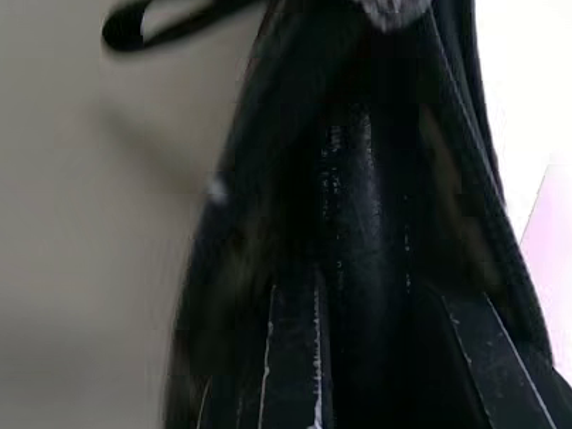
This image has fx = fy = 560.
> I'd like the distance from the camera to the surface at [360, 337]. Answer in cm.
Around 8.0 centimeters
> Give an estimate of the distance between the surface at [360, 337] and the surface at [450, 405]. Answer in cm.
Around 1.9 centimeters
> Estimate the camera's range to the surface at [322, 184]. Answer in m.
Around 0.085 meters
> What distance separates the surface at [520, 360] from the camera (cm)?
Around 6.2 centimeters
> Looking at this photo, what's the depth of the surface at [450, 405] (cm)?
Around 6.3 centimeters
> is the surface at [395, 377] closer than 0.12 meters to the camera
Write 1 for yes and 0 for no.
1
